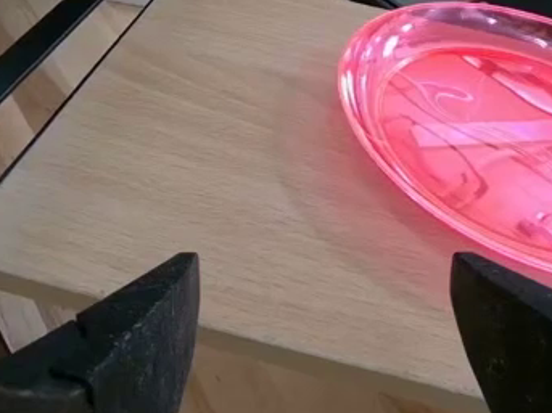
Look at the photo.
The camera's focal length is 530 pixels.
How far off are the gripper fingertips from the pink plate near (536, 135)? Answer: Approximately 13.5 centimeters.
